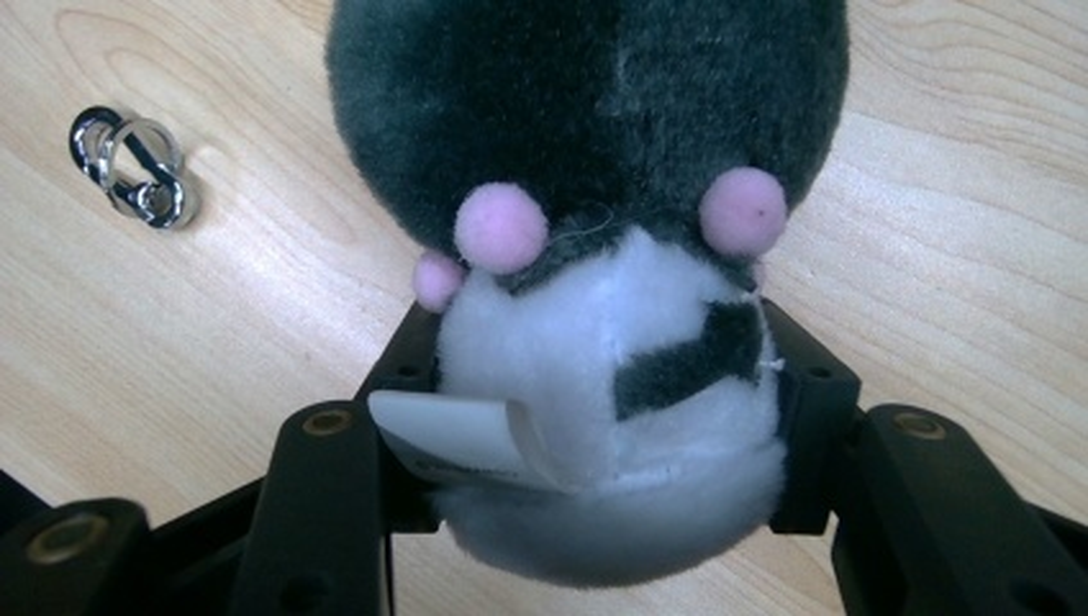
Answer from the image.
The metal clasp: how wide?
~28 mm

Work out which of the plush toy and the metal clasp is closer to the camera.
the plush toy

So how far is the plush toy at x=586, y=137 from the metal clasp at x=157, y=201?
~165 mm

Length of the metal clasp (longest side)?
~48 mm

